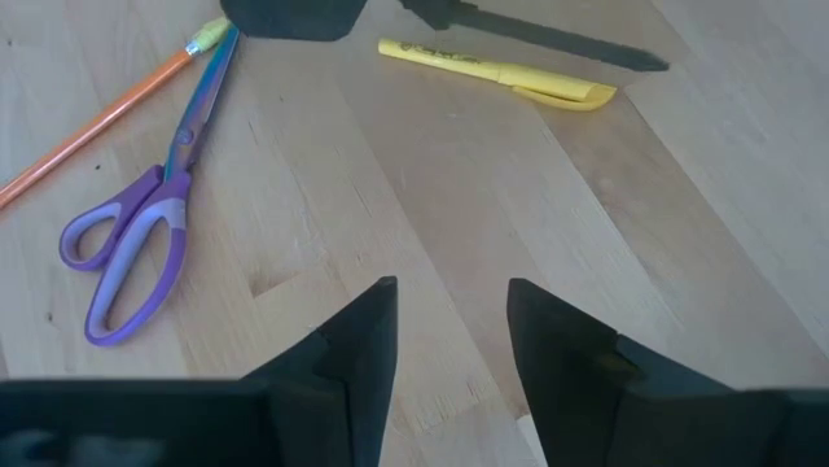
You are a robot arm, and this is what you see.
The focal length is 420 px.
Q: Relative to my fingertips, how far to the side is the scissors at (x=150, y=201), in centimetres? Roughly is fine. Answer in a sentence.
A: The sideways correction needed to align the end effector with the scissors at (x=150, y=201) is 16 centimetres to the left.
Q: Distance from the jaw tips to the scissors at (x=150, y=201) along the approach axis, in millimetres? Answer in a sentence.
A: The remaining forward travel before the fingers are even with the scissors at (x=150, y=201) is 130 millimetres.
